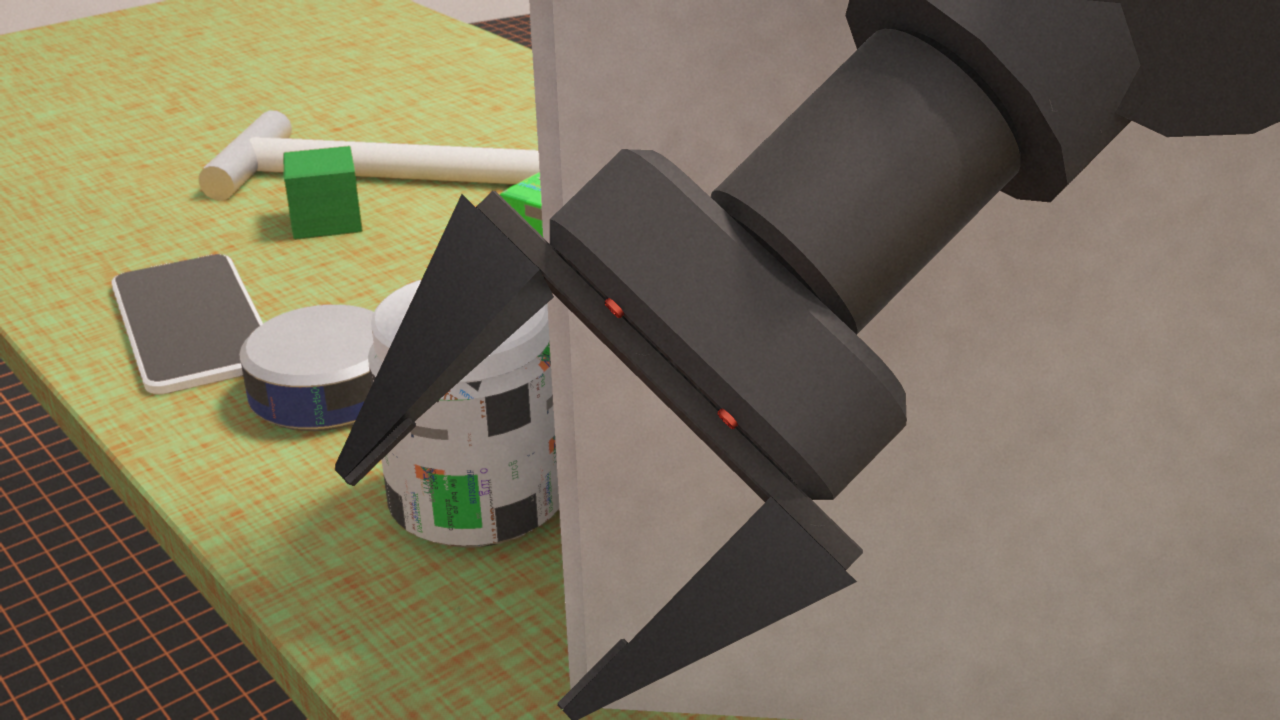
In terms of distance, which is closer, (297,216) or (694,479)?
(694,479)

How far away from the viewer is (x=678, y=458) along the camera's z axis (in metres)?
0.51

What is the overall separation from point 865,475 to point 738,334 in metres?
0.22

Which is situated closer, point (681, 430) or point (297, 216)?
point (681, 430)

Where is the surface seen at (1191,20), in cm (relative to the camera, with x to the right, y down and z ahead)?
(11.5, -7.1, 29.5)

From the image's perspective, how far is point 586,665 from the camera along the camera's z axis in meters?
0.57

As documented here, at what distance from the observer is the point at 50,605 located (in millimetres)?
1696

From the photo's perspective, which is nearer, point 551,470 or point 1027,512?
point 1027,512

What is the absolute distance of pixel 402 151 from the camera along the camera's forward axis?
3.371 ft

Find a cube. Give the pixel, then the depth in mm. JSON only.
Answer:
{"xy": [322, 192], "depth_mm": 945}

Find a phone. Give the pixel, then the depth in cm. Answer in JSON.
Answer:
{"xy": [186, 321], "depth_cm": 84.5}

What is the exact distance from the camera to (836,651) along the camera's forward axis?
0.55 meters

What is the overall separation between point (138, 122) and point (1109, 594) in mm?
906

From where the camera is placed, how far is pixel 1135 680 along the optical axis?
53.9 cm

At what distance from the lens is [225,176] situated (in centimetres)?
100.7

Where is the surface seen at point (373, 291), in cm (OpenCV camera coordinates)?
(-16.8, -4.3, 89.1)

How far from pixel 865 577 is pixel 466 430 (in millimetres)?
195

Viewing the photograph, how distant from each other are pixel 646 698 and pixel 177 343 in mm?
398

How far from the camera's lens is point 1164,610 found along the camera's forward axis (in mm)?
521
